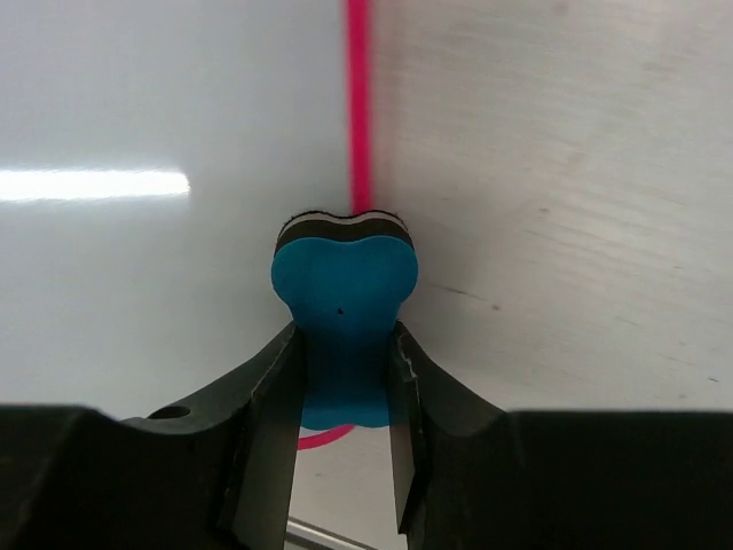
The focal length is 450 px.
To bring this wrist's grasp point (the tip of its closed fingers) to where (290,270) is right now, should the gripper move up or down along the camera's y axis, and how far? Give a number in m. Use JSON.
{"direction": "up", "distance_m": 0.019}

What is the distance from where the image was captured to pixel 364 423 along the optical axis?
5.88 inches

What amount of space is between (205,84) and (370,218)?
0.214 ft

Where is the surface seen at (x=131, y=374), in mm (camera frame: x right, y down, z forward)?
(-111, 43, 210)

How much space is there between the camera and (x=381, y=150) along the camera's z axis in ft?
0.430

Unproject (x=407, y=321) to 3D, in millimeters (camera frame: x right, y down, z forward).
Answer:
(14, 14, 156)

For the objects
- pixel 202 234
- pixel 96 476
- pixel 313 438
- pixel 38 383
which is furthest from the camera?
pixel 38 383

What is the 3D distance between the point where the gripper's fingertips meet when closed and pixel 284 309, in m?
0.032

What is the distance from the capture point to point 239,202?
15.1cm

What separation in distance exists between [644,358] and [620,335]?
12 millimetres

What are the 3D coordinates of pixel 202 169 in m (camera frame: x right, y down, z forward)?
(-0.055, -0.038, 0.149)

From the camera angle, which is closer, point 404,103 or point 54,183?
point 404,103

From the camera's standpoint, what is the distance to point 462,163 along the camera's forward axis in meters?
0.127

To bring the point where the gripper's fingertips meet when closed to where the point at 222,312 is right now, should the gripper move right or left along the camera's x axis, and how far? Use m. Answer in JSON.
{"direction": "left", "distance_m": 0.050}

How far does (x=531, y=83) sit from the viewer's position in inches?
4.46

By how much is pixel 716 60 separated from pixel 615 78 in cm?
2.1

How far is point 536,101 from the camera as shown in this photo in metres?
0.115

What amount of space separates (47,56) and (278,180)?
0.085m

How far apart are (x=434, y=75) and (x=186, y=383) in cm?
16.5

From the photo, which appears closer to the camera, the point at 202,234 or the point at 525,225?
the point at 525,225

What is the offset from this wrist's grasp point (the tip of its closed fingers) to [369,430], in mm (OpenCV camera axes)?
(7, 45, 37)

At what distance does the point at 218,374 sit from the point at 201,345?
15 mm

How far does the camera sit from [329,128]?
132mm

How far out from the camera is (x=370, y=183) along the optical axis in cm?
13.7

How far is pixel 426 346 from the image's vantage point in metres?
0.159

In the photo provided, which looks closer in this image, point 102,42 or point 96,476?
point 96,476

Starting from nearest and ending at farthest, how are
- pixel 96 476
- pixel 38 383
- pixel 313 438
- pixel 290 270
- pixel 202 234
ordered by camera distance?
1. pixel 96 476
2. pixel 290 270
3. pixel 202 234
4. pixel 313 438
5. pixel 38 383
